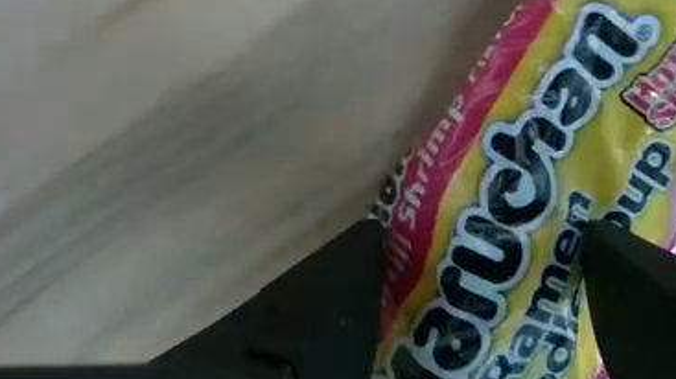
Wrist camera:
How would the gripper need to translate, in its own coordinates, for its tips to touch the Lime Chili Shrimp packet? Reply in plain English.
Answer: Along the gripper's own axes, the Lime Chili Shrimp packet is offset from the fingertips by 2.2 centimetres to the right, 2.5 centimetres up and 0.1 centimetres back.
